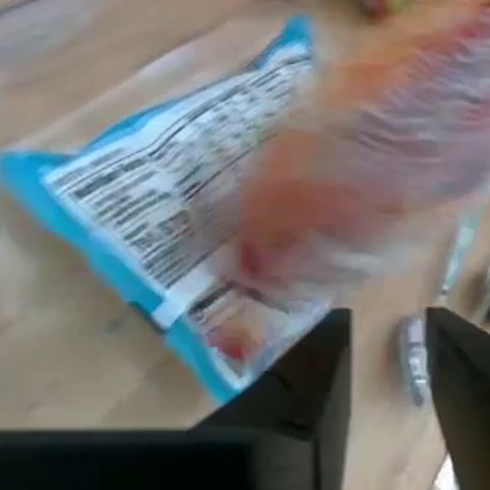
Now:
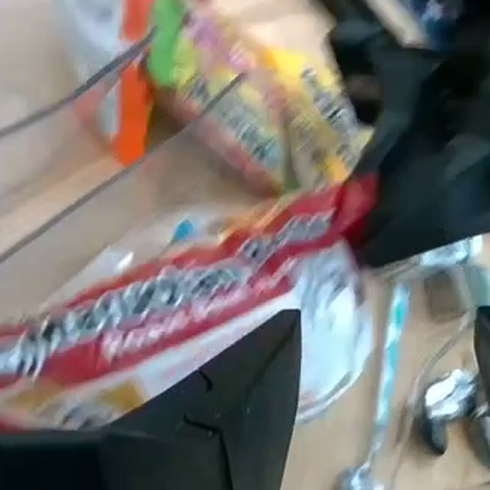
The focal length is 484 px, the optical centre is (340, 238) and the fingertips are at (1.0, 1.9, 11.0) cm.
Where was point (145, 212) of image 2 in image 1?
[251, 3]
